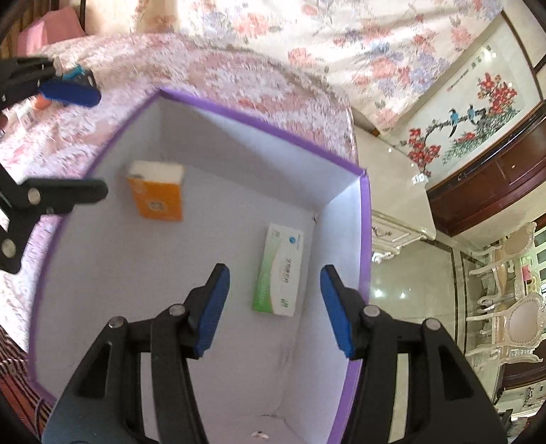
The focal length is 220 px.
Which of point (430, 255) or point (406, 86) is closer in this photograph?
point (406, 86)

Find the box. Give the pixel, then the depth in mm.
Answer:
(365, 241), 184 mm

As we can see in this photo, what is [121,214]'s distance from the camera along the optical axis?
19.9 cm

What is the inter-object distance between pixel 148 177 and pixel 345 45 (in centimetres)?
78.3

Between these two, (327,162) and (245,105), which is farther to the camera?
(245,105)

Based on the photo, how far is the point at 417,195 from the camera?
87.7 centimetres

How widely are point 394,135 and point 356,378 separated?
1100 millimetres

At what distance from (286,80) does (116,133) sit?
44.9 centimetres

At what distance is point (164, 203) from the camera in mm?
207

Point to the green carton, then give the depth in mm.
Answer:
(281, 270), 244 mm

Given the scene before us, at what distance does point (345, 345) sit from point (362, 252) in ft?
0.410

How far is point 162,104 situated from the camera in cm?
18.5

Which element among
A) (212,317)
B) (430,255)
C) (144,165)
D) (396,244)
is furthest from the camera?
(430,255)

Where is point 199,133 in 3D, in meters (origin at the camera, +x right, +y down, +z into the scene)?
(-0.084, -0.100, 0.222)

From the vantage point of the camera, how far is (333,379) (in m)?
0.143

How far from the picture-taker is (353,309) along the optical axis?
3.11 inches

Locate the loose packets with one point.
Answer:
(29,111)

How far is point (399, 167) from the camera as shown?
906 mm

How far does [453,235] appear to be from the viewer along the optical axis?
1681 mm

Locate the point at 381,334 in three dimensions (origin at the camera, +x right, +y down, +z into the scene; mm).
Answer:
(38, 40, 62)
